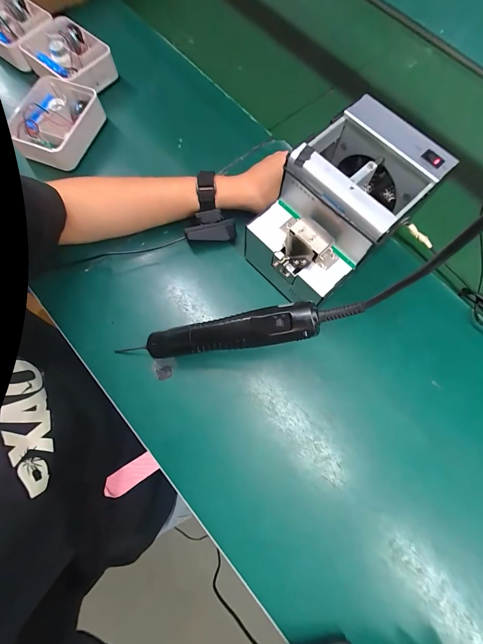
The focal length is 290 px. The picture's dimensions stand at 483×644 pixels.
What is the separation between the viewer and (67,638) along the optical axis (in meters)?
0.27

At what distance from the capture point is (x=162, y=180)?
385 mm

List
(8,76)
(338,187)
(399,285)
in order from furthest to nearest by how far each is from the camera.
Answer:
(8,76), (338,187), (399,285)

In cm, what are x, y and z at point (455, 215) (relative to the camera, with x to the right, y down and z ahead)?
(32.1, -16.0, 43.9)

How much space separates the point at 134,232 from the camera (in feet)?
1.38

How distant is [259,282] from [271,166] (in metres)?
0.15

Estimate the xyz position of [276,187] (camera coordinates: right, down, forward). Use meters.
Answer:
(0.046, -0.174, 0.377)

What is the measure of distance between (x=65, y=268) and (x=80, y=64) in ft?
1.10

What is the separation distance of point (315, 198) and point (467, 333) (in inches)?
10.80

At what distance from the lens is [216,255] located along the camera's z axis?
0.42 metres

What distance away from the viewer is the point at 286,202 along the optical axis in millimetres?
341

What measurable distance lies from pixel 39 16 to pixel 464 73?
2.407 ft

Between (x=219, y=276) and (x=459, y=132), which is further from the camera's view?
(x=459, y=132)

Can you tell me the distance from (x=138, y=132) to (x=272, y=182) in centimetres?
31.9

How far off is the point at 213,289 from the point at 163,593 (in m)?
1.02

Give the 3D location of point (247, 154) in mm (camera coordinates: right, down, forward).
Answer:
(10, -270, 472)

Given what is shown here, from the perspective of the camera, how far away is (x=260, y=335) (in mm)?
295

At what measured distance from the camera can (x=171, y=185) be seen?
0.38 m

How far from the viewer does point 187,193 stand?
38.1 centimetres

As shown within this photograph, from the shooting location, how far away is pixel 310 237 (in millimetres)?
317

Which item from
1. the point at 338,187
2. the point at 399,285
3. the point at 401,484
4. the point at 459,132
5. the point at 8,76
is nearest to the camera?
the point at 399,285

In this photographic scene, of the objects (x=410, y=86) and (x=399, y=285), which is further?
(x=410, y=86)

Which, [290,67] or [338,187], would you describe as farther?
[290,67]
